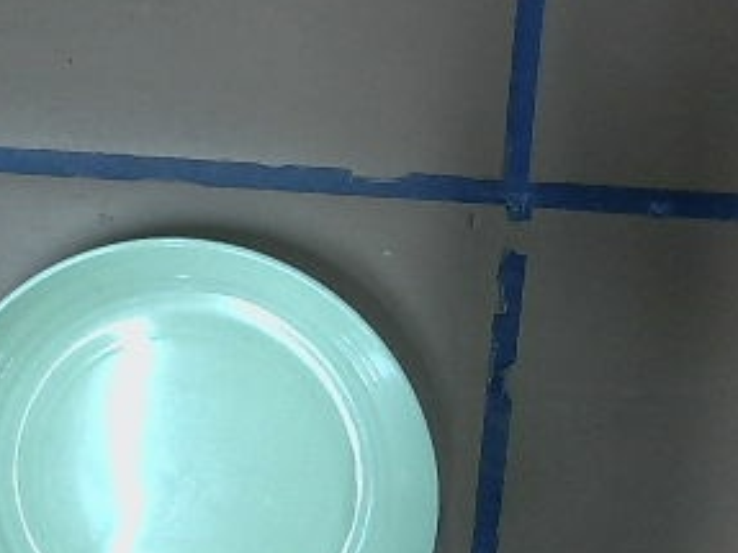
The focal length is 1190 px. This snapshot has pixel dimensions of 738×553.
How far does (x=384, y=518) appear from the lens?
1.561ft

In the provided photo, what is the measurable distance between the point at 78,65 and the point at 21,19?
0.029 metres

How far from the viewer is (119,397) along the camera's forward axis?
0.471 m

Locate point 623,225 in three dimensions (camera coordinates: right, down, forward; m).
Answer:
(0.096, -0.020, 0.471)

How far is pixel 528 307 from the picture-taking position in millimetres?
474

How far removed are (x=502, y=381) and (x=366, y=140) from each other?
109 mm

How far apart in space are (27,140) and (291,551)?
197 mm

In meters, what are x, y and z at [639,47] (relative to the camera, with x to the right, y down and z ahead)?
(0.100, -0.086, 0.462)

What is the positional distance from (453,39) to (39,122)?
0.164 metres

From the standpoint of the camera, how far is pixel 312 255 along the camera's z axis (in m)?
0.470

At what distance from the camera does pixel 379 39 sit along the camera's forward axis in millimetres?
459

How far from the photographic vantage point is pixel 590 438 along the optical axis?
1.581ft

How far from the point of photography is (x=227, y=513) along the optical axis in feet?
1.569

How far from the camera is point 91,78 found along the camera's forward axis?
0.458 m

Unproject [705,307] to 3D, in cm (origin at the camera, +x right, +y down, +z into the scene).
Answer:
(12.8, 1.2, 47.6)

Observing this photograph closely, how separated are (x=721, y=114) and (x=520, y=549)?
0.609ft

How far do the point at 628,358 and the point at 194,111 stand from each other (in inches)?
7.66

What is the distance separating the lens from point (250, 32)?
1.501ft
